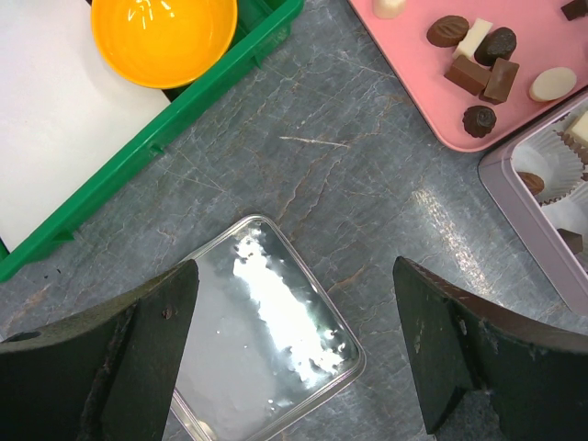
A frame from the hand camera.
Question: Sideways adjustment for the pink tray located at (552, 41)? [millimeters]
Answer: right: 238 millimeters

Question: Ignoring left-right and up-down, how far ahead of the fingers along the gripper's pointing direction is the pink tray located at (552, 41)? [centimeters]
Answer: ~25.9 centimeters

